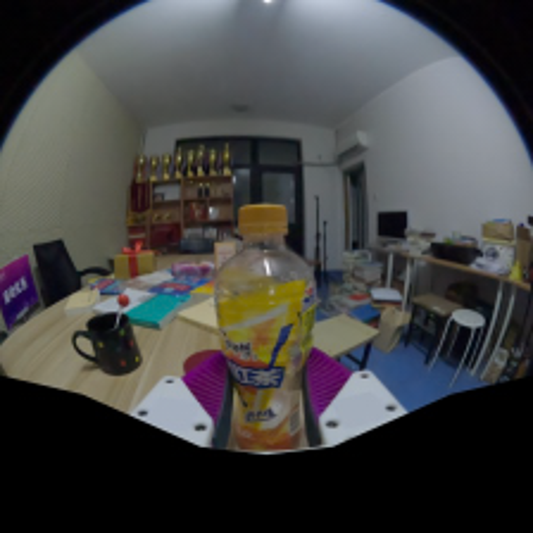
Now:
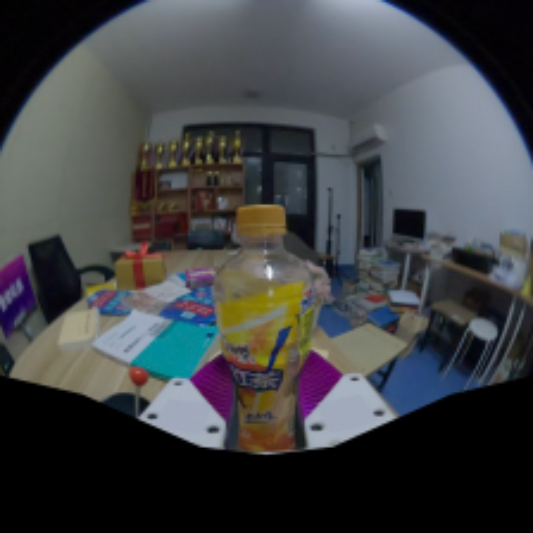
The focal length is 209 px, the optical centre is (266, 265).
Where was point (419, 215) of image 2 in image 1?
[402, 216]
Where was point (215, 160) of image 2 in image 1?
[206, 172]
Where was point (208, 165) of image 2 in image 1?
[199, 177]
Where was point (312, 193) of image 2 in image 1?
[300, 202]
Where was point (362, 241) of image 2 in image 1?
[351, 246]
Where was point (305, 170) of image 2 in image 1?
[293, 179]
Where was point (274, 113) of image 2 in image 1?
[262, 125]
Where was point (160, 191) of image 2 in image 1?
[155, 202]
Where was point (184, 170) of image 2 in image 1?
[177, 182]
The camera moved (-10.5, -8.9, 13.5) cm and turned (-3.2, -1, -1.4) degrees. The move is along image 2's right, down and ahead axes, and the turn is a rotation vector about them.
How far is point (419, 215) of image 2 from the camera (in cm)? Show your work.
In image 1: (402, 216)
Lens distortion: too large to triangulate
Depth by eye: about 189.4 cm
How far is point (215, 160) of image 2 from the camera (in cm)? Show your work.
In image 1: (206, 172)
Lens distortion: too large to triangulate
Depth by eye: about 290.8 cm
